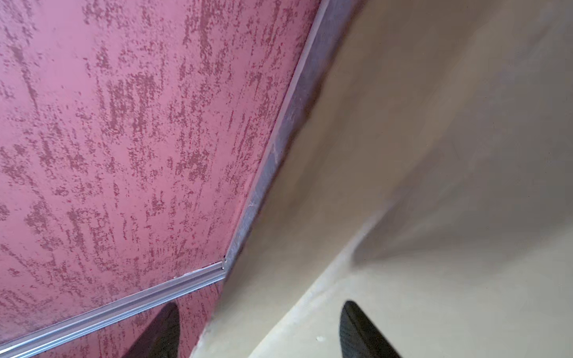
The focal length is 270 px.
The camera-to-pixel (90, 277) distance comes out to 48 cm.
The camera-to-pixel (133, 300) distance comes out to 63 cm.
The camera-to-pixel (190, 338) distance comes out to 65 cm.
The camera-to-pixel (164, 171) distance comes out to 37 cm.
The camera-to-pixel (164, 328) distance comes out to 8 cm.
